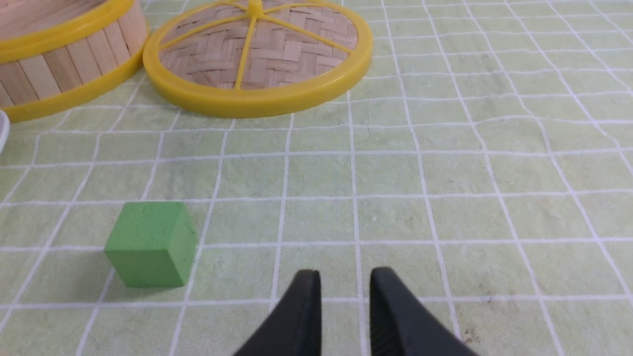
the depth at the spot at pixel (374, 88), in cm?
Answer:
41.5 cm
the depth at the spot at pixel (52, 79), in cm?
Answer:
38.4 cm
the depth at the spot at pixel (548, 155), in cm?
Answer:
33.6 cm
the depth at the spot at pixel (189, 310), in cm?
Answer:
24.9 cm
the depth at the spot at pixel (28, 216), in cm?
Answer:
30.5 cm
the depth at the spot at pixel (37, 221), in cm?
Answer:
30.1 cm
